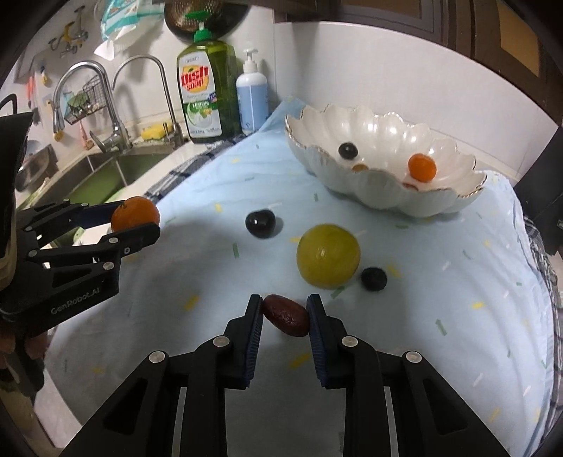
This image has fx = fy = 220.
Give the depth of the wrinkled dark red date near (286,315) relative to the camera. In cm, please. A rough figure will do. around 11 cm
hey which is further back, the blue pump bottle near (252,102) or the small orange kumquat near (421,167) the blue pump bottle
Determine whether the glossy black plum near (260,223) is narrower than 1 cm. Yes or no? no
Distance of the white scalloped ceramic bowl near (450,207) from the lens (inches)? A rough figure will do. around 7 in
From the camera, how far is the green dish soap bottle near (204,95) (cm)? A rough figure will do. around 31 cm
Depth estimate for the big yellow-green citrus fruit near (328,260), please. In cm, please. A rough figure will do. around 14 cm
